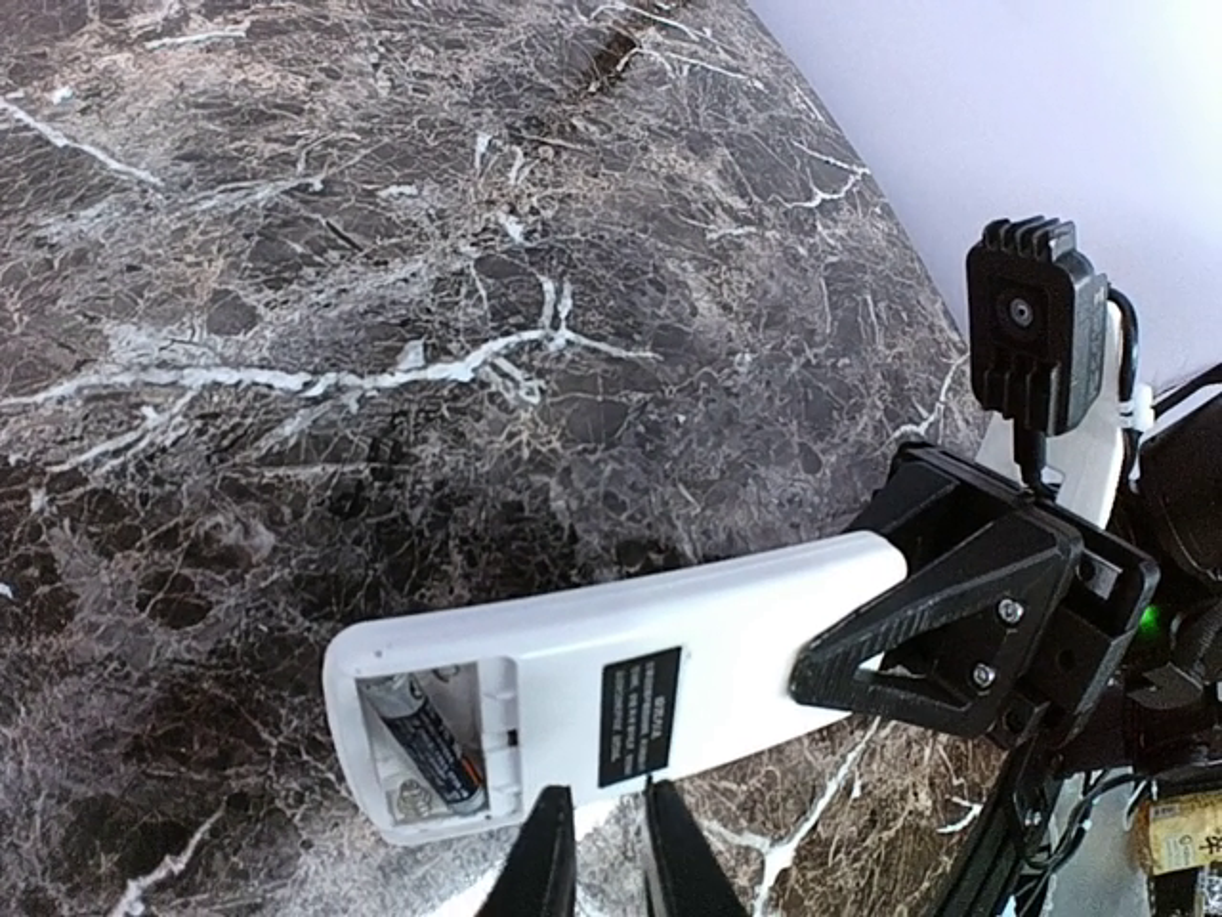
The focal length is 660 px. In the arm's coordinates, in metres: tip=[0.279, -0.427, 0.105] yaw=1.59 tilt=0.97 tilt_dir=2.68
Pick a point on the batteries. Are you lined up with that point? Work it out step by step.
Batteries: pixel (436, 742)
Spot straight below the gripper: (506, 789)
Error right in the image ≈ -0.016 m
Error up in the image ≈ 0.010 m
Image right, in the arm's axes = (cos(yaw), sin(yaw)) = (cos(1.59), sin(1.59)) = (-0.019, 1.000)
Image up, in the arm's axes = (-sin(yaw), cos(yaw)) = (-1.000, -0.019)
Move = error right × image right + error up × image up = -0.016 × (-0.019, 1.000) + 0.010 × (-1.000, -0.019) = (-0.010, -0.016) m
New position = tip + move = (0.279, -0.427) + (-0.010, -0.016) = (0.269, -0.443) m
Length of the move = √((-0.010)² + (-0.016)²) = 0.019 m
Lined up (within 0.02 m)? 0.019 < 0.02, so yes
